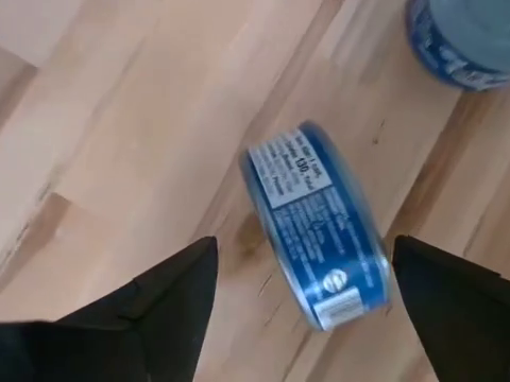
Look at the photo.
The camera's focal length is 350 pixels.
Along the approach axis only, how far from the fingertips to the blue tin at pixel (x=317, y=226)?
0.007 metres or so.
